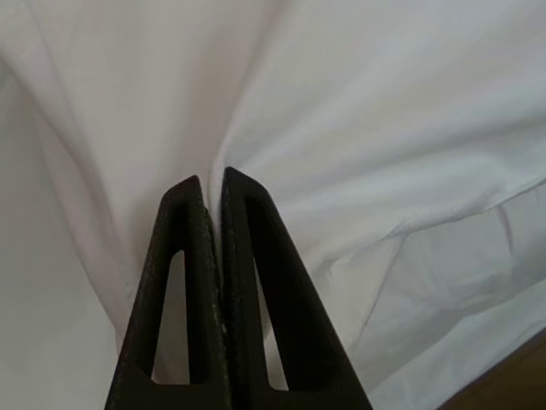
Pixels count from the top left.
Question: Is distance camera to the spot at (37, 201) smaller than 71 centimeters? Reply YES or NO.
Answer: YES

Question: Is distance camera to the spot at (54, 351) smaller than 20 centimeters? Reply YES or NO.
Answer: NO

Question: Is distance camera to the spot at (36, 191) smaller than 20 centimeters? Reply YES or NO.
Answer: NO

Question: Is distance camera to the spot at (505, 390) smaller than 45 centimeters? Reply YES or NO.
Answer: NO

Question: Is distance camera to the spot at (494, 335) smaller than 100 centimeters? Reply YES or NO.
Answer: YES

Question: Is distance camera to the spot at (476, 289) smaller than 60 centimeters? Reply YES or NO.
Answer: YES

